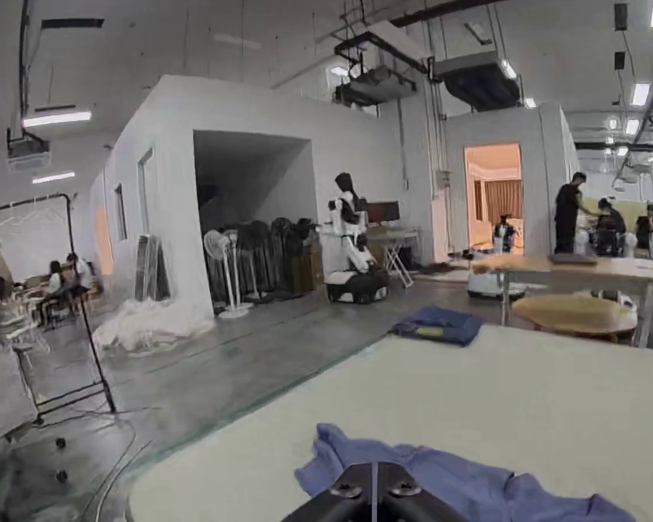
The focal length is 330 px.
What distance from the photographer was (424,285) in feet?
14.854

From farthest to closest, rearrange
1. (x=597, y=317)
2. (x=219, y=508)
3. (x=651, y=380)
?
(x=597, y=317) → (x=651, y=380) → (x=219, y=508)

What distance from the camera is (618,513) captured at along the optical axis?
0.219 metres

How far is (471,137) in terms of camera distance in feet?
19.176

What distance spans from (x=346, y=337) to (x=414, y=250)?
3.620 meters

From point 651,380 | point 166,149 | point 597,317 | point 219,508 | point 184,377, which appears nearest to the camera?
point 219,508

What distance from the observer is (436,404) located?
1.963 ft

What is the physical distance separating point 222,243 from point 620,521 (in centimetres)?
406.7

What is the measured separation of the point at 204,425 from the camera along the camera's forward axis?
1608 mm

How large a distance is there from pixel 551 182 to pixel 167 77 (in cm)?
609.9

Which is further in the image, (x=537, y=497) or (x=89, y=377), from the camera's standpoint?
(x=89, y=377)

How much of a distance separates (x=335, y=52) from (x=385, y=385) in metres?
5.103

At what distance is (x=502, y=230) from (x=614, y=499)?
331.2 cm

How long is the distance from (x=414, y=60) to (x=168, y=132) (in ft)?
12.821

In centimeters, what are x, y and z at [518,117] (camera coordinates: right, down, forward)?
(339.5, -281.7, 518.4)

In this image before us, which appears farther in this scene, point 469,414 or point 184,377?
point 184,377

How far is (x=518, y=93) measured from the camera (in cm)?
501.0

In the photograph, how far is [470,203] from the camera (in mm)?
6173

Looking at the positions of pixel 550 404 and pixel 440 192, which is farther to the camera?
pixel 440 192

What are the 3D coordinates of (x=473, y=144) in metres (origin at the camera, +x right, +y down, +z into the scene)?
(2.739, -2.359, 5.846)

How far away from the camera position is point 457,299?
12.091 ft

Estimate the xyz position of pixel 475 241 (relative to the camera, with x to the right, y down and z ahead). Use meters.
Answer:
(2.967, -0.456, 6.289)

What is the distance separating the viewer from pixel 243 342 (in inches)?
116.71
